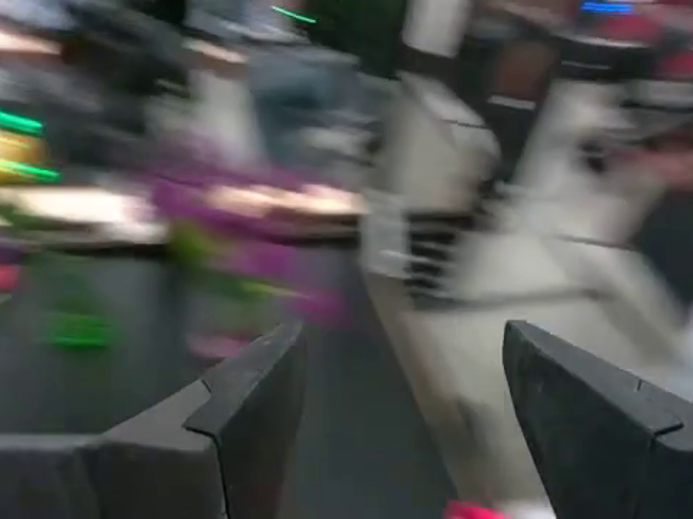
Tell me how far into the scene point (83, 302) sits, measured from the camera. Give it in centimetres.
Approximately 69.2 cm
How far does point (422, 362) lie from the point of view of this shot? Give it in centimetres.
Approximately 69.6 cm
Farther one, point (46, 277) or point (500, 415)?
Point (500, 415)
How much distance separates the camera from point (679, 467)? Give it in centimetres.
Approximately 5.3 cm
